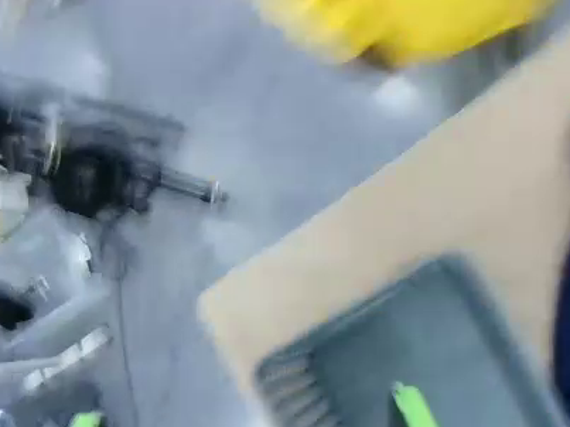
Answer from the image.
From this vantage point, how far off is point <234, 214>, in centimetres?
159.2 centimetres

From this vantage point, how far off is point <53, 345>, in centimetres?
183.0 centimetres

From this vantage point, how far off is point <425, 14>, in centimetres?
56.2 centimetres

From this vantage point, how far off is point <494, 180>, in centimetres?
50.2 centimetres

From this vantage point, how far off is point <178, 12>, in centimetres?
179.3 centimetres

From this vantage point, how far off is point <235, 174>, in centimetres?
161.1 centimetres

